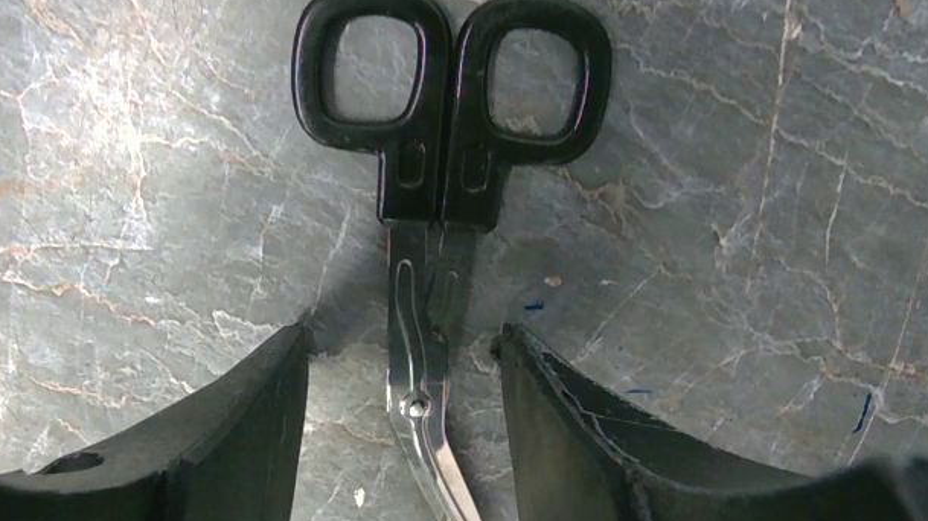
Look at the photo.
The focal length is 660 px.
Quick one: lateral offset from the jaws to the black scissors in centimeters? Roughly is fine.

1 right

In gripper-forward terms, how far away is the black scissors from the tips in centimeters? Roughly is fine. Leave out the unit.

2

